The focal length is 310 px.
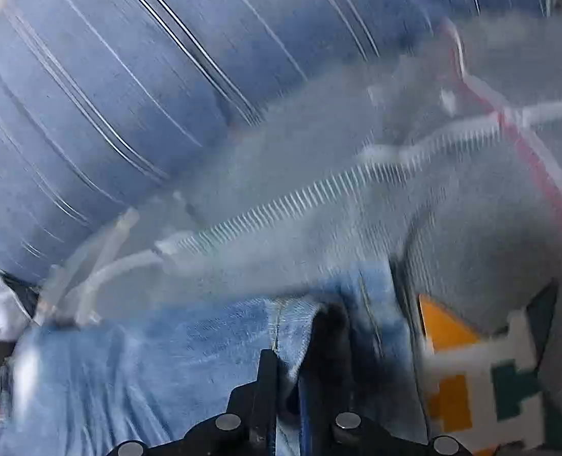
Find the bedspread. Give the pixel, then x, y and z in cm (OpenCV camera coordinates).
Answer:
(532,235), at (12.4, -0.3, 12.0)

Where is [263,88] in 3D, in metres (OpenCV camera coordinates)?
(-0.019, -0.154, 0.322)

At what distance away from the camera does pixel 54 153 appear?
36.3cm

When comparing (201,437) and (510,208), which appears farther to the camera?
(510,208)

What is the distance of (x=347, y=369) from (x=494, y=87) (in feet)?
0.722

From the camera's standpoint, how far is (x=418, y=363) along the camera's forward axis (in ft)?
0.393

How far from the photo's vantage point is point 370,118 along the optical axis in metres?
0.211

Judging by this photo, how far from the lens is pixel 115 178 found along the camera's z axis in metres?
0.390

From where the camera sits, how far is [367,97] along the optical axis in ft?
0.755

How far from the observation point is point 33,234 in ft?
1.455

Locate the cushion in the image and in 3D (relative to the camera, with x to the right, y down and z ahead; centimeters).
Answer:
(124, 72), at (-18.1, -19.3, 30.8)

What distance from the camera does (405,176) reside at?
17.1 centimetres

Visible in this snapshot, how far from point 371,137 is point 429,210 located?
70 mm

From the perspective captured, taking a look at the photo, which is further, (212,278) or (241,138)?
(241,138)

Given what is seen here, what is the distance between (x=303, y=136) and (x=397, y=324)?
0.173m

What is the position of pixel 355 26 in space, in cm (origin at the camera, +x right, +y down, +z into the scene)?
(7.5, -21.2, 27.1)

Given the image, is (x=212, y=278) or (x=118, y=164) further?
(x=118, y=164)

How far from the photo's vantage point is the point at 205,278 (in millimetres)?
218

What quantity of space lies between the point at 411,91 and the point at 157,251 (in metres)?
0.251
